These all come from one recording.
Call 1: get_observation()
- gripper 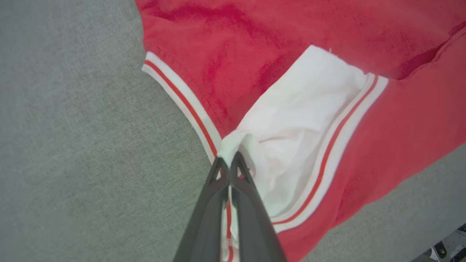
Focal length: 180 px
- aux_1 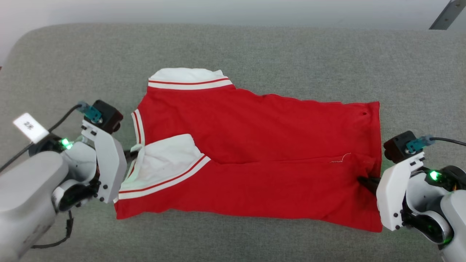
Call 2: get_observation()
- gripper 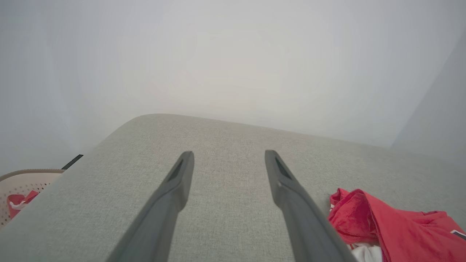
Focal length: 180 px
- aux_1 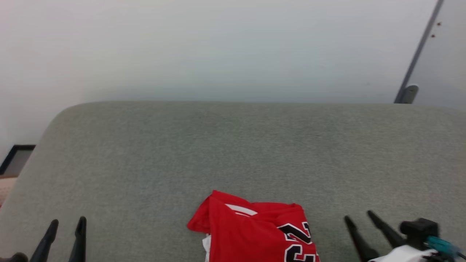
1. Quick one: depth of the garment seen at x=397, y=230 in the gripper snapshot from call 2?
Approx. 0.209 meters
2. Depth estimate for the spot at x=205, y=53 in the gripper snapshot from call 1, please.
Approx. 0.145 meters
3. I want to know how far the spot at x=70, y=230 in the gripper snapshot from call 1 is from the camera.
Approx. 0.148 meters
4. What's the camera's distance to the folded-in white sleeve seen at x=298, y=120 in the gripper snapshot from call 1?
Approx. 0.141 meters
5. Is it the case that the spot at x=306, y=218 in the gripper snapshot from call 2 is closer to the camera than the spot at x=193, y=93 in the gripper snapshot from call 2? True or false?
True
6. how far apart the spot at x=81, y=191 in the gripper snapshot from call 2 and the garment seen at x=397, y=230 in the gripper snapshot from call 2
Approx. 0.436 meters
